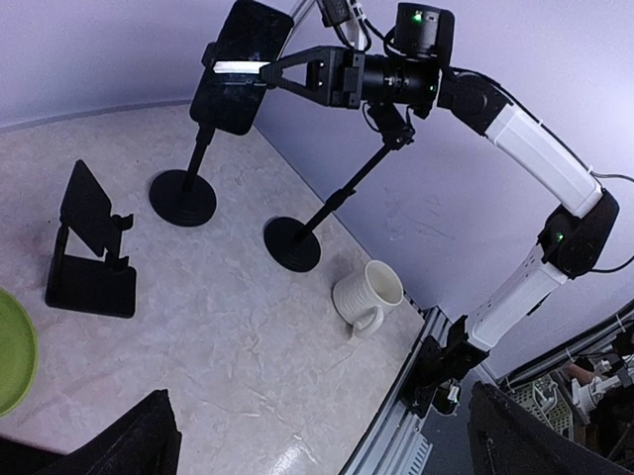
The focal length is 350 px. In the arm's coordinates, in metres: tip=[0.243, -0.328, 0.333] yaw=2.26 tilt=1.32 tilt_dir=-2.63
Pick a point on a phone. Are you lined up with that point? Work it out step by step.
Phone: pixel (243, 54)
Spot straight below the gripper: (144, 472)
Error right in the image: about -0.072 m, ignoring height (the point only appears right of the landing spot because of the viewpoint)
Error up in the image: about 0.338 m
Image right, in the arm's axes = (cos(yaw), sin(yaw)) = (cos(2.26), sin(2.26)) = (-0.636, 0.772)
Image up, in the arm's axes = (-sin(yaw), cos(yaw)) = (-0.772, -0.636)
Move = error right * image right + error up * image up = -0.072 * (-0.636, 0.772) + 0.338 * (-0.772, -0.636) = (-0.215, -0.271) m
Goal = tip + move = (0.243, -0.328) + (-0.215, -0.271) = (0.028, -0.599) m
Length of the move = sqrt((-0.215)^2 + (-0.271)^2) = 0.346 m
Lined up (within 0.02 m)? 0.346 >= 0.02, so no
